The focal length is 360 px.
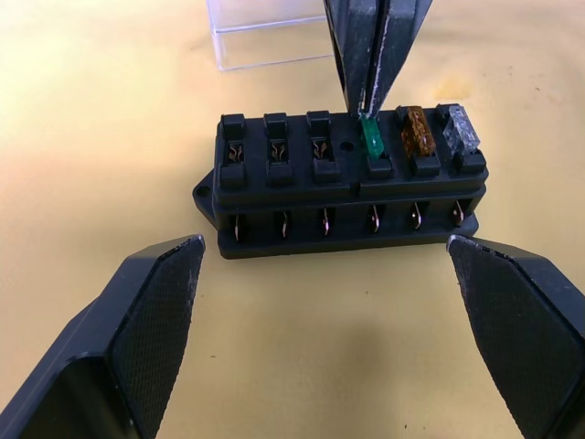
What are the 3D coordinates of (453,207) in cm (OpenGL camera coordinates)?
(6.3, 0.4, -14.0)

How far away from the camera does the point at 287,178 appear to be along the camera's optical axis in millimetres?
124

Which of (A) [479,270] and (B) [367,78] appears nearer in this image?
(A) [479,270]

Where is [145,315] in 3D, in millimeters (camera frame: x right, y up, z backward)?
(-27, -18, -66)

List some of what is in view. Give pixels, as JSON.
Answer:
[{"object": "clear cover", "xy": [269, 36]}]

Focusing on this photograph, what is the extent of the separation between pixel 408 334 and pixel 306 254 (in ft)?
0.159

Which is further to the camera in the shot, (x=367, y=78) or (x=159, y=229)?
(x=159, y=229)

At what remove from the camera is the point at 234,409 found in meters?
0.112

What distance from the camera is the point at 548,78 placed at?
199 mm

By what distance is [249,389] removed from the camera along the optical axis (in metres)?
0.116

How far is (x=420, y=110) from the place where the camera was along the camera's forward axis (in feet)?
0.454

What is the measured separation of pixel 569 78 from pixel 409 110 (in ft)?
0.428

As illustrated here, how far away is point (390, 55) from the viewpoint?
0.112 metres

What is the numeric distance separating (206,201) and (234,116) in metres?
0.037

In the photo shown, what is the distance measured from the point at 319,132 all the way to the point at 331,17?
0.128 feet

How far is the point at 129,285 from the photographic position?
67 millimetres

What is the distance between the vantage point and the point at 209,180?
0.514 ft

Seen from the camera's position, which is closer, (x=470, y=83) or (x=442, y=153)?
(x=442, y=153)
